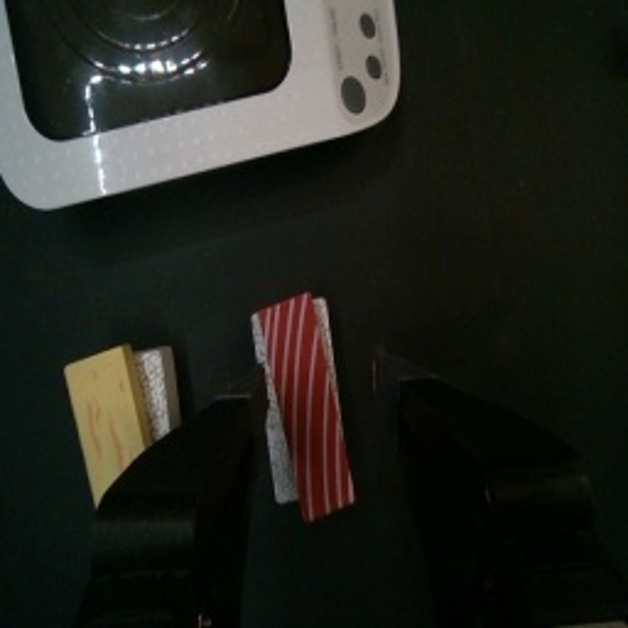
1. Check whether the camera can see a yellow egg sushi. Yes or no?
Yes
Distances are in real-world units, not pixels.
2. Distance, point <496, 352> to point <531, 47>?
4.9 inches
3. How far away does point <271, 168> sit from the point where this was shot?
Its depth is about 7.6 inches.
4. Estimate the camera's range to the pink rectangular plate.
I don't see the pink rectangular plate anywhere in the frame.
